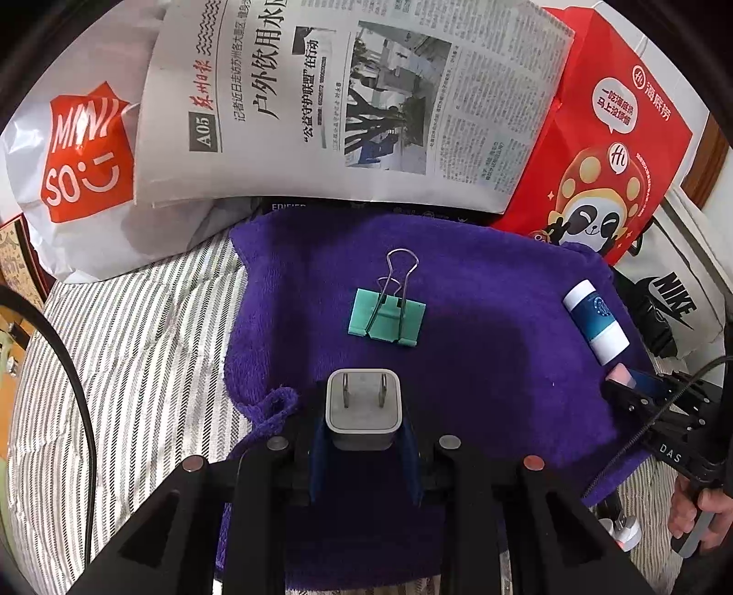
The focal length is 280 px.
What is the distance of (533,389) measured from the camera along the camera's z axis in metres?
0.163

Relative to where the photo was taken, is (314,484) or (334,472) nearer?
(314,484)

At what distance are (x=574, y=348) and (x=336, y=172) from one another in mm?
231

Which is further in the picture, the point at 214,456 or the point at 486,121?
the point at 486,121

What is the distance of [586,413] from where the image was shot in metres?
0.157

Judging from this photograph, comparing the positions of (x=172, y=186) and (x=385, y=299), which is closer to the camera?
(x=172, y=186)

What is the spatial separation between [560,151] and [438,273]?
158mm

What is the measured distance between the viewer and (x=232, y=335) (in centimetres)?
12.5

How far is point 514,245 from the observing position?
0.211 m

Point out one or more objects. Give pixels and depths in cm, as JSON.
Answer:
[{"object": "purple towel", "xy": [481, 366], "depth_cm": 16.8}, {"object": "white plug adapter", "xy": [363, 407], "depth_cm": 9.5}]

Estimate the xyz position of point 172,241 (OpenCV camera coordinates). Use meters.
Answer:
(-0.140, -0.057, 0.169)

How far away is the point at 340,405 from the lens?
0.095 metres

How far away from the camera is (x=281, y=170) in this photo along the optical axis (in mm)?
115

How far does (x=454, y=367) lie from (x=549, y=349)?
0.309 feet

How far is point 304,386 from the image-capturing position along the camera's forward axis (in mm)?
137

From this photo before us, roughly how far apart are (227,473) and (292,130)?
149 mm

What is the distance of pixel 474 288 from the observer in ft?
0.680

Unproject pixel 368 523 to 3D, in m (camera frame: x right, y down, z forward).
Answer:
(0.003, 0.098, 0.107)
